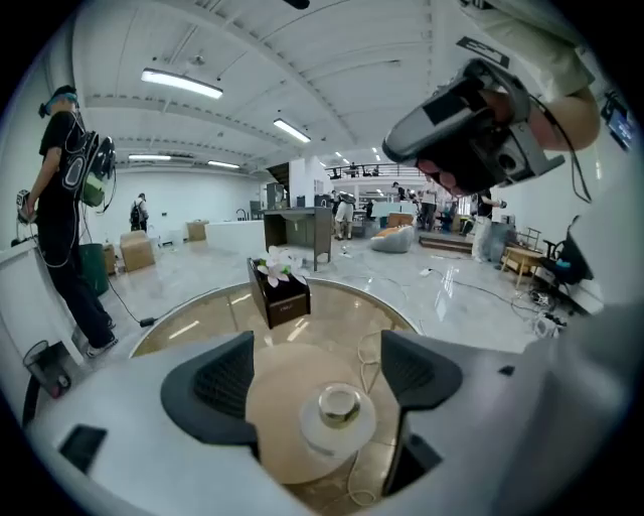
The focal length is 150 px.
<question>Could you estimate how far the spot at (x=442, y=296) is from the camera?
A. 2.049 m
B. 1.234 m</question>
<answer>B.</answer>
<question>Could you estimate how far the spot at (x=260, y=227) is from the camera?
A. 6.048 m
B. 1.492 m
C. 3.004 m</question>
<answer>C.</answer>
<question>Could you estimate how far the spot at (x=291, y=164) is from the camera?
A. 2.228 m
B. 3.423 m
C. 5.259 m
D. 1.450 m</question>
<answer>C.</answer>
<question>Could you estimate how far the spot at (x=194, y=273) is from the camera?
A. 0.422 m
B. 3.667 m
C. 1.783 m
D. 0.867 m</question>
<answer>C.</answer>
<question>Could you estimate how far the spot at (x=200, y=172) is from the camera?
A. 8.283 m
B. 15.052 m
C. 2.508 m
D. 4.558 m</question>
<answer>D.</answer>
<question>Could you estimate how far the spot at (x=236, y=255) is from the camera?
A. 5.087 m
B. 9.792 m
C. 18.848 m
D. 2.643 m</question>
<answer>D.</answer>
